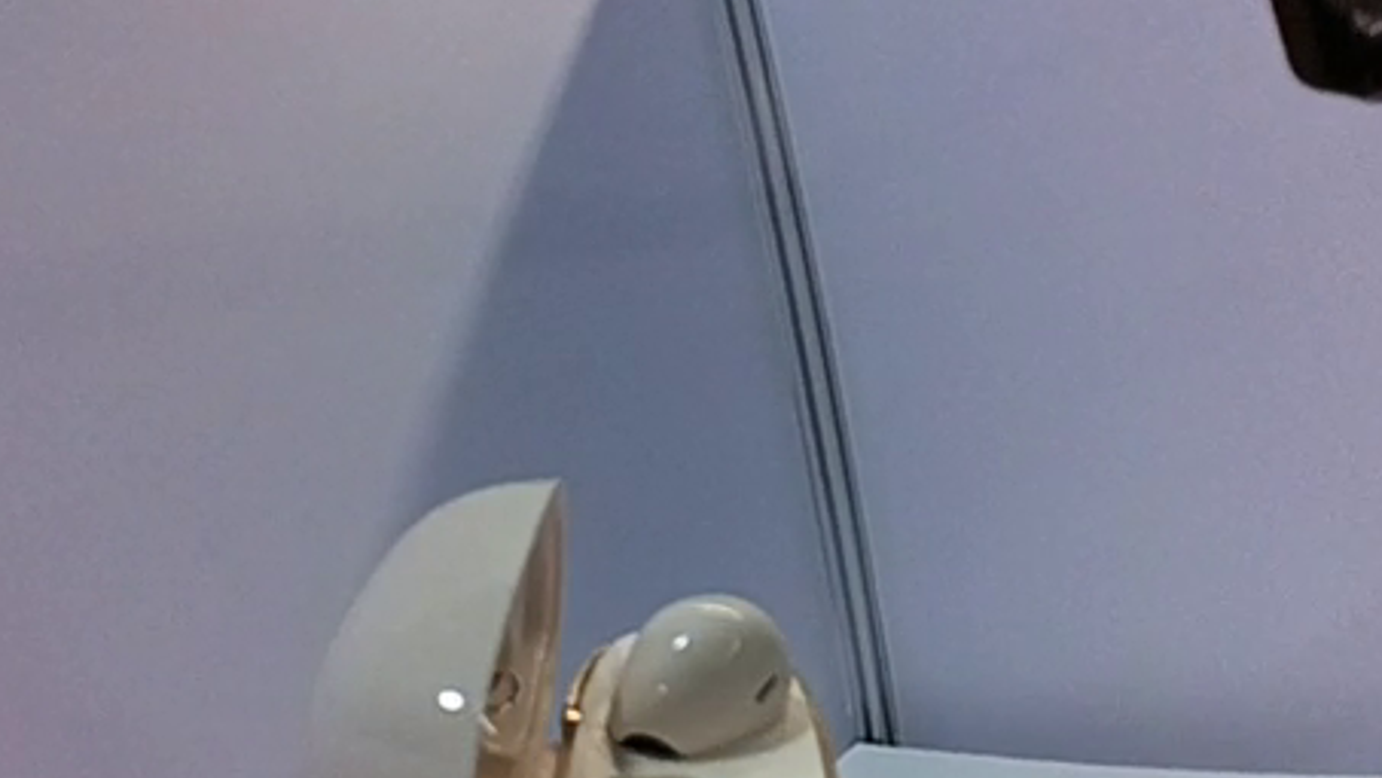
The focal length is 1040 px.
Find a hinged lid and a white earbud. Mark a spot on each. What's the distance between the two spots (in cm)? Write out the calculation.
Hinged lid: at (434, 687), depth: about 6.7 cm
White earbud: at (706, 672), depth: about 8.1 cm
Difference in the image plane: about 1.9 cm
Depth difference = 8.1 - 6.7 = 1.4 cm
Total distance = sqrt(difference in the image plane^2 + depth difference^2) = sqrt(1.9^2 + 1.4^2) = 2.4 cm
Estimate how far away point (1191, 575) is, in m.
0.76
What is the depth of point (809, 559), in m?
0.93
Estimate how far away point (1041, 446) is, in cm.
82.5
